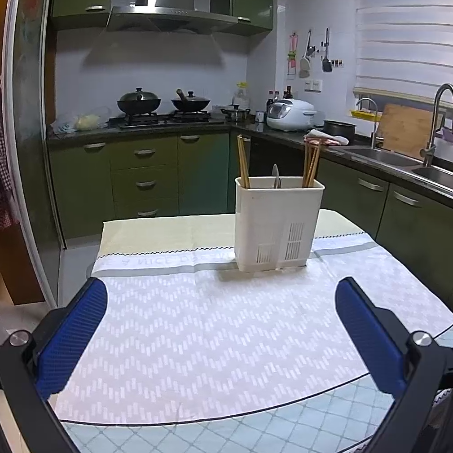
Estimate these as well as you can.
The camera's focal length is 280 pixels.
Is the part of the steel sink located at 443,174 lost if only the left half of the frame is kept?
Yes

Which side of the zigzag weave, left or right in the camera view, faces away from the white rice cooker?
Left

Which statement about distance from the camera is false: the white rice cooker is nearer or the zigzag weave is nearer?
The white rice cooker is nearer

If the image were rotated by 180 degrees, would the white rice cooker lie to the right or left of the zigzag weave?
Left

Compared with panning left, does panning the camera right carry less or more chance of the steel sink located at 443,174 blocking the middle of the view?
More

